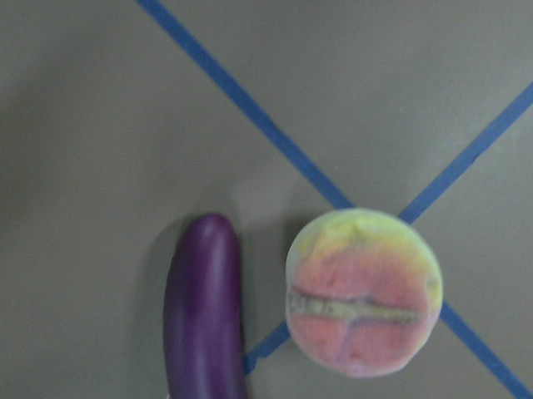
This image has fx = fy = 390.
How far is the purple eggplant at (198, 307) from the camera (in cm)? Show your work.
Physical size ≈ 4.5 cm
Edge pixels: (164, 309), (240, 305)
Size in the image = √((240 − 164)² + (309 − 305)²) = 76 px
Depth = focal length × physical size / size in the image = 390 × 4.5 / 76 = 23.1 cm
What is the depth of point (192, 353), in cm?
21.9
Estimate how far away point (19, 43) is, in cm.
22.2
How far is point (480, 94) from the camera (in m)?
0.245
